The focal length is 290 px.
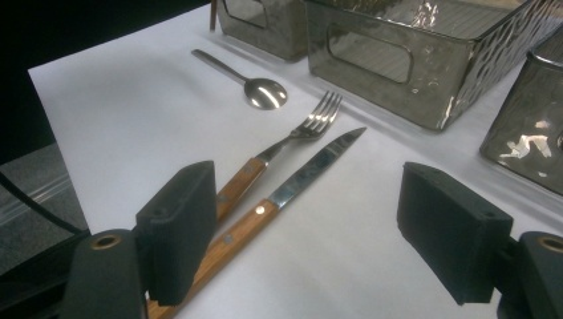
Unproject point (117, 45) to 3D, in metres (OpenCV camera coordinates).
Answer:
(-0.240, -0.167, 0.421)

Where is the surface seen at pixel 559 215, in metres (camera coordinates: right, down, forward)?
(0.166, 0.034, 0.171)

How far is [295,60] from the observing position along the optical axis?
33.0cm

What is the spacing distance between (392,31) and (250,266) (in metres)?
0.185

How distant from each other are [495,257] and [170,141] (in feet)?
0.814

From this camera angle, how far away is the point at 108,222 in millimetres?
208

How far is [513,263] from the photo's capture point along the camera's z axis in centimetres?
6.2

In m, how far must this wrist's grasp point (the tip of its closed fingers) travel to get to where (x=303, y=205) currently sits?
0.090

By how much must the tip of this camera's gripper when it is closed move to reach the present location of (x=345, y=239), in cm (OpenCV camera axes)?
(3.1, 4.3, 6.5)

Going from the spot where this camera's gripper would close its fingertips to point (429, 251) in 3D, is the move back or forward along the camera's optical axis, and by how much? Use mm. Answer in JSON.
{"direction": "back", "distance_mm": 27}

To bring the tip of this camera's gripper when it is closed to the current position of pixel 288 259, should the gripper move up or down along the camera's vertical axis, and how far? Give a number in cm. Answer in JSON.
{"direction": "down", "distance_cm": 5.4}

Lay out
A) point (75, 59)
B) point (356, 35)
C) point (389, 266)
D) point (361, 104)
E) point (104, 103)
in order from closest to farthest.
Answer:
1. point (389, 266)
2. point (356, 35)
3. point (361, 104)
4. point (104, 103)
5. point (75, 59)

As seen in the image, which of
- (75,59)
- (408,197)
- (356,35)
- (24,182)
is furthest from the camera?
(24,182)

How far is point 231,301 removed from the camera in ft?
0.527

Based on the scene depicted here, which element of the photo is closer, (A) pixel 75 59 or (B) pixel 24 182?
(A) pixel 75 59

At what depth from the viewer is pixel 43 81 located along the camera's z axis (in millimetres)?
368

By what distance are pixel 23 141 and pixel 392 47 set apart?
1.454m

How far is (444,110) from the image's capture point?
212 millimetres

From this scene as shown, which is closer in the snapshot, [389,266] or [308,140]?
[389,266]

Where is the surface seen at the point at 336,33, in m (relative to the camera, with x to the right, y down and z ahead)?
(0.047, -0.107, 0.246)

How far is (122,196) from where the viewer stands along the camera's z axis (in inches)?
8.78

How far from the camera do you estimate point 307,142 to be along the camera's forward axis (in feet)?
0.786

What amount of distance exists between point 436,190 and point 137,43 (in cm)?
45.8

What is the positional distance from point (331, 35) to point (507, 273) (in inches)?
9.10

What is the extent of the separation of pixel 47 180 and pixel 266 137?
131.1 cm

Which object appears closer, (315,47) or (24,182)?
(315,47)

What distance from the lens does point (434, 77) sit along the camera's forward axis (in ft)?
0.649
